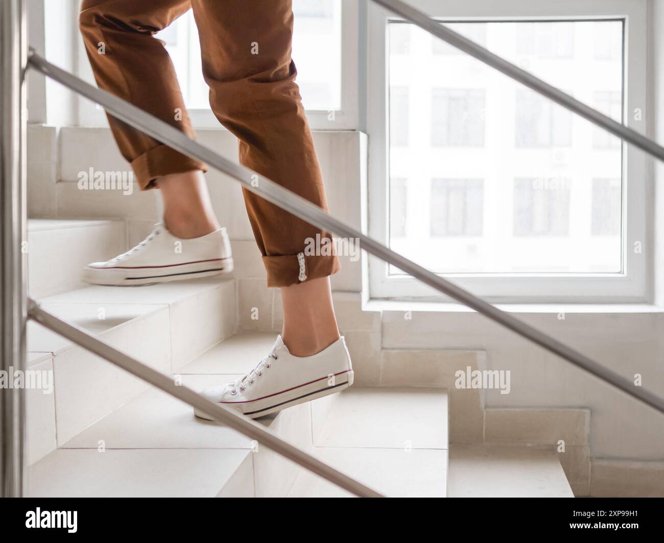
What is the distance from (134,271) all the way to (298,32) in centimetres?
102

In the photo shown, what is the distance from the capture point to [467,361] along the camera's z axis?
68.4 inches

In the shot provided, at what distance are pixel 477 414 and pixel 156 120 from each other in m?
1.39

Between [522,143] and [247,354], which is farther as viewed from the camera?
[522,143]

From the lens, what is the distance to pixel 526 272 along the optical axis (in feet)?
6.18

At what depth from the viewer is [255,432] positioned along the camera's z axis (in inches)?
24.5

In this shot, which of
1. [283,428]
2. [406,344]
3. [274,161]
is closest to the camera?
[274,161]

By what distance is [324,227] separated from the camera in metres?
0.60

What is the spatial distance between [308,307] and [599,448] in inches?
45.6

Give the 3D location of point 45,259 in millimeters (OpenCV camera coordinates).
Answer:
(-591, -25, 1361)

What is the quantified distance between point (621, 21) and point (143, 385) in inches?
62.5

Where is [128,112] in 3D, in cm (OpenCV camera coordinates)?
(-18, -14, 59)

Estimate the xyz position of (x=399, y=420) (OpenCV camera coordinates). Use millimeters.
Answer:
(152, 339, 1496)

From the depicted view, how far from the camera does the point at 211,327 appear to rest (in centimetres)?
157

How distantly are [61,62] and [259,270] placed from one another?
80 cm

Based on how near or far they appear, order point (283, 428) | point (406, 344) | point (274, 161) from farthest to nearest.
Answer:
point (406, 344)
point (283, 428)
point (274, 161)

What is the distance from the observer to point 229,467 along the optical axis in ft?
2.81

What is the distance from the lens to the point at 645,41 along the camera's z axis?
1794 mm

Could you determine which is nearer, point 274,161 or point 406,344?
point 274,161

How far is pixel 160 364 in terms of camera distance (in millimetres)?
1253

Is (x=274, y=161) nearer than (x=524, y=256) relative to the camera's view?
Yes

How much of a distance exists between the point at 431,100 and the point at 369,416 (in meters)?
0.92

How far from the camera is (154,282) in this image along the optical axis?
1140 mm
